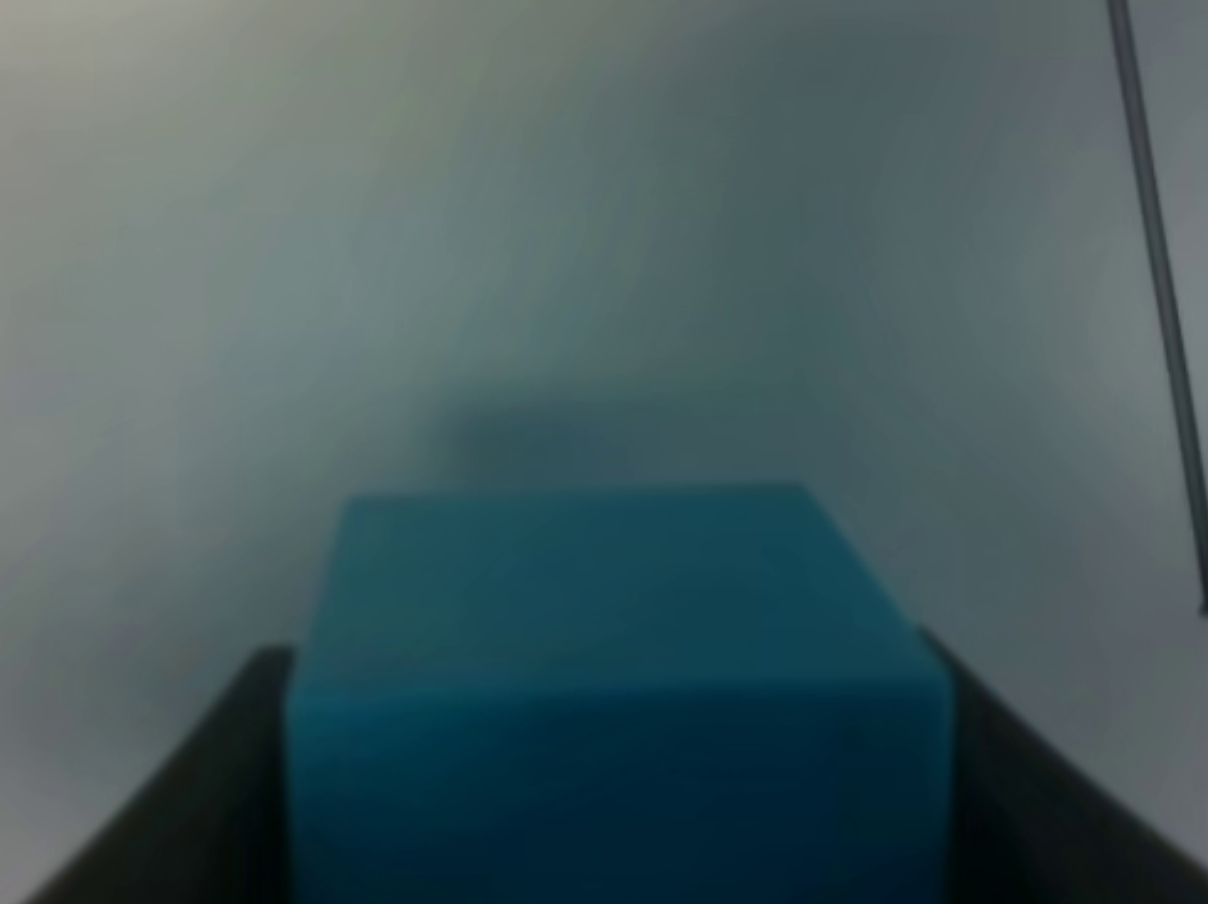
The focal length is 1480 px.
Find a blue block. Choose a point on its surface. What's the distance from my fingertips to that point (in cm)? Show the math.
Where the fingertips would meet: at (575, 723), depth ≈ 12.0 cm
Blue block: at (607, 708), depth ≈ 9.4 cm
Ahead = object depth - fingertip depth = 9.4 - 12.0 = -2.6 cm
Right of the fingertips ≈ 0.1 cm
Down from the fingertips ≈ -0.7 cm
Distance = √(ahead² + right² + down²) = √((-2.6)² + 0.1² + (-0.7)²) = 2.7 cm
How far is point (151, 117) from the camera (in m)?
0.14
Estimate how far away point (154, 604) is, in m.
0.15
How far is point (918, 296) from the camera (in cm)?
15.5
